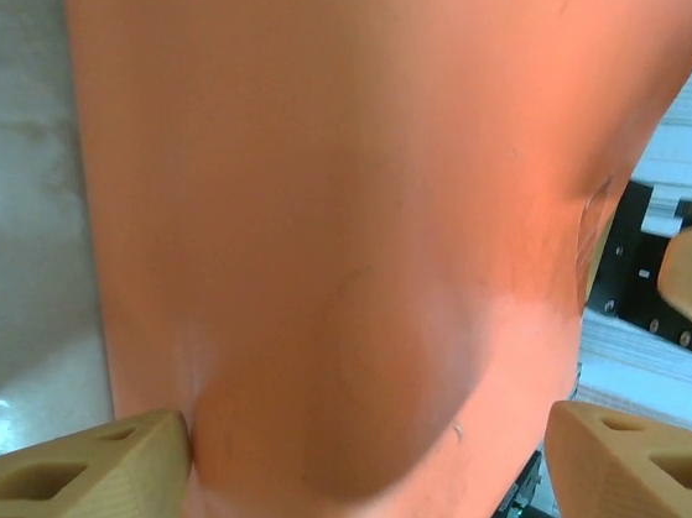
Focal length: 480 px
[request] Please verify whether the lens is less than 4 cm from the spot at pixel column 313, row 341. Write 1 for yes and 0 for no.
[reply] 0
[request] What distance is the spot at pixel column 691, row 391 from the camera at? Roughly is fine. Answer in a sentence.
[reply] The depth is 64 cm.
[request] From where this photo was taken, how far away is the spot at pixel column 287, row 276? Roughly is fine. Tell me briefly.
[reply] Maybe 8 cm.
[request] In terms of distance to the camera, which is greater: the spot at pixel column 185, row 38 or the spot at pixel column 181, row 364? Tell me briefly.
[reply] Looks like the spot at pixel column 181, row 364.
